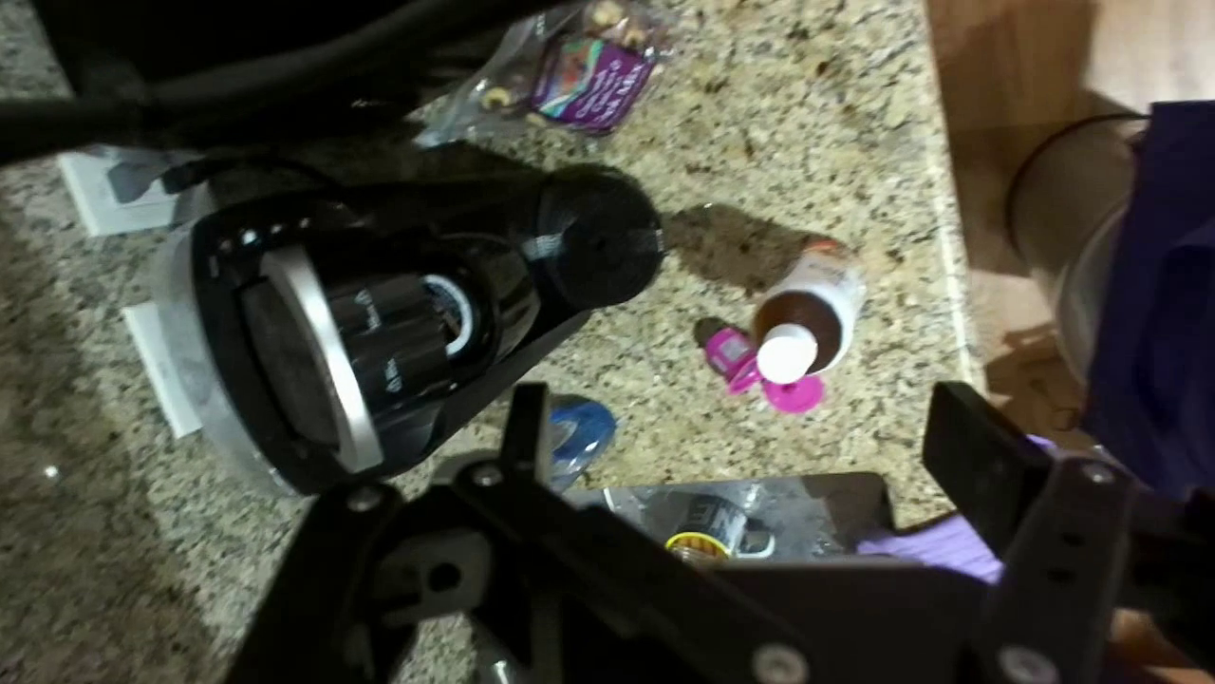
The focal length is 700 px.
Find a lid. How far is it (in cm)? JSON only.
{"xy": [786, 352], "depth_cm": 42.8}
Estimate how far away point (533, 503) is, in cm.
10.7
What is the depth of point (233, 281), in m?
0.435
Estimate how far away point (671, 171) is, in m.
0.633
